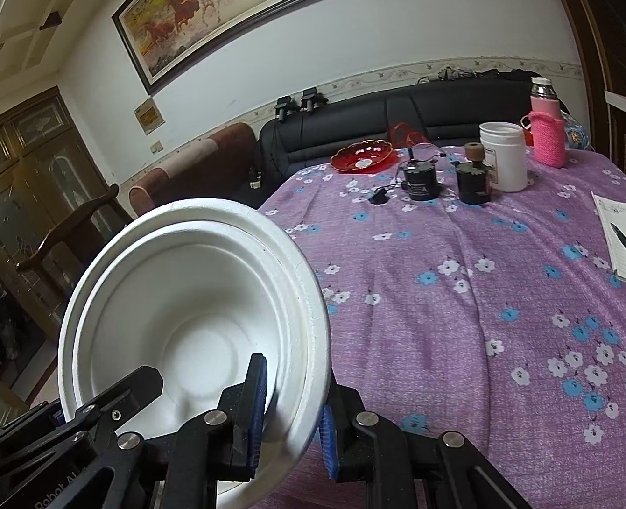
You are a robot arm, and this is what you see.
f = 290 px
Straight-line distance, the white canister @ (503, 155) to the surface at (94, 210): one hundred four centimetres.
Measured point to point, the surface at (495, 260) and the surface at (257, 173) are one hundred sixty-three centimetres apart.
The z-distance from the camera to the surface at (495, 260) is twenty-nine centimetres.
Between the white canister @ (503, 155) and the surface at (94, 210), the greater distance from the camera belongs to the surface at (94, 210).
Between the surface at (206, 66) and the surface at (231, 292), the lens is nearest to the surface at (231, 292).
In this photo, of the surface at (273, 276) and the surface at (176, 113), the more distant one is the surface at (176, 113).
